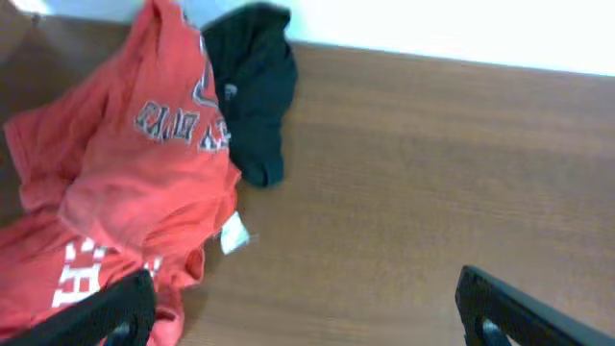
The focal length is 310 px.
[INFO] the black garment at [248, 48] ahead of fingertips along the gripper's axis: 38.5 cm
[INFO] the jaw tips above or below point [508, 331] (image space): Above
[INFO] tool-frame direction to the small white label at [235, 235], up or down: Down
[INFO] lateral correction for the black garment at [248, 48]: Left
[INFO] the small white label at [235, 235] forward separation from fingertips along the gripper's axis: 22.5 cm
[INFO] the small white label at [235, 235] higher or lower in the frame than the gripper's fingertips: Higher
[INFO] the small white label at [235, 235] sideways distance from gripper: Left: 8.4 cm
